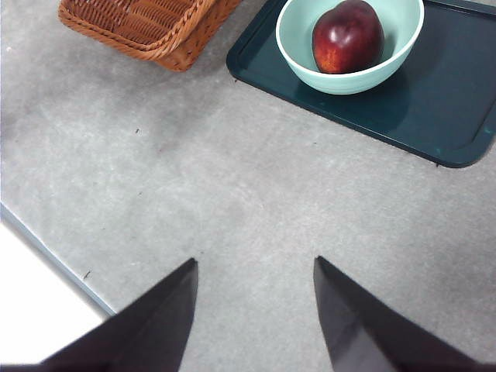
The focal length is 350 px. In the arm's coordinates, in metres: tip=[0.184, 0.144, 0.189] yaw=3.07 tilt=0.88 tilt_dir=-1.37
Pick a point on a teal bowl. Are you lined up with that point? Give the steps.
Teal bowl: at (400, 15)
Going straight down, the gripper lands at: (322, 319)
Offset right in the picture ~ 0.096 m
Offset up in the picture ~ 0.246 m
Picture right, in the arm's axes = (cos(yaw), sin(yaw)) = (cos(3.07), sin(3.07)) = (-0.997, 0.072)
Picture up, in the arm's axes = (-sin(yaw), cos(yaw)) = (-0.072, -0.997)
Move = offset right * picture right + offset up * picture up = 0.096 * (-0.997, 0.072) + 0.246 * (-0.072, -0.997) = (-0.113, -0.238) m
New position = tip + move = (0.184, 0.144) + (-0.113, -0.238) = (0.071, -0.094) m
Length of the move = sqrt((-0.113)**2 + (-0.238)**2) = 0.263 m
Lined up (within 0.02 m)? 0.263 >= 0.02, so no
